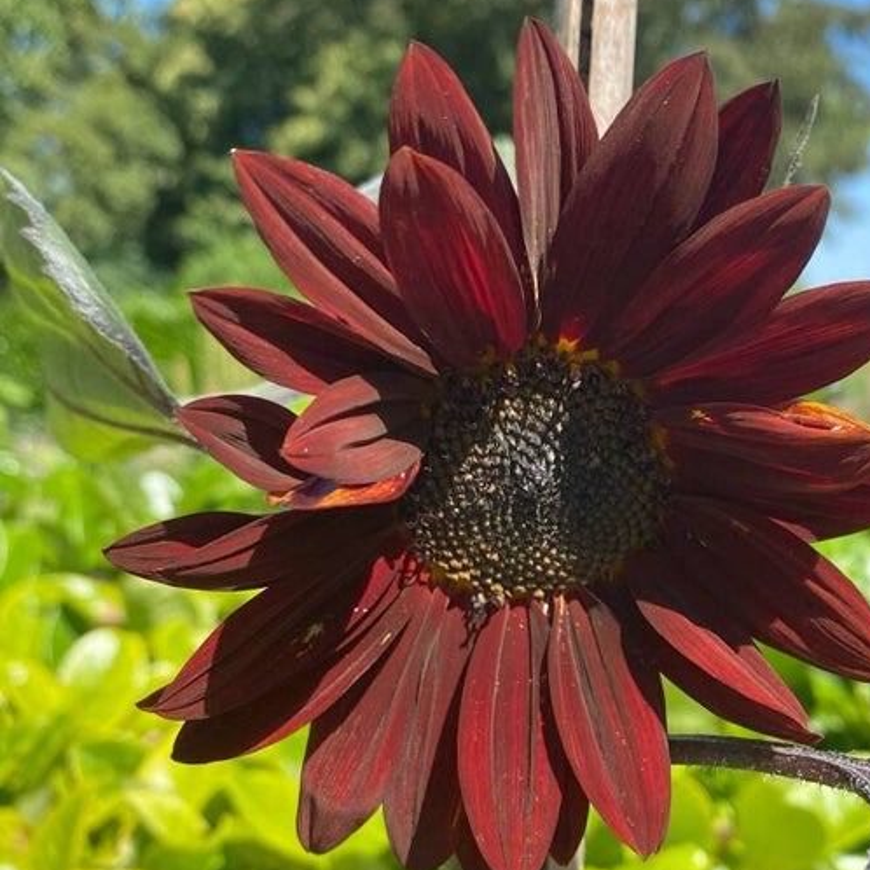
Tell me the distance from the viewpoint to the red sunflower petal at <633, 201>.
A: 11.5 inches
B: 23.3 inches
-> A
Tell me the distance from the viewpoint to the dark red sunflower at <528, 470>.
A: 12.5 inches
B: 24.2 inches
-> A
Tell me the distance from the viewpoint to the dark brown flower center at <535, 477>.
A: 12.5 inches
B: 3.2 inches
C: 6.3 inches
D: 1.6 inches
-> A
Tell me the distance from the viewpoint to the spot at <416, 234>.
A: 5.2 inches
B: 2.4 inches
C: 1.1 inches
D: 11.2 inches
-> D
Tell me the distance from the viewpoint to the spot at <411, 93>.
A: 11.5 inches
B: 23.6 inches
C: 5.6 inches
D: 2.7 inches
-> A
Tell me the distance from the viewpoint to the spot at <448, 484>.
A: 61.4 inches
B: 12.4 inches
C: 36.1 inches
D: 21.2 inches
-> B
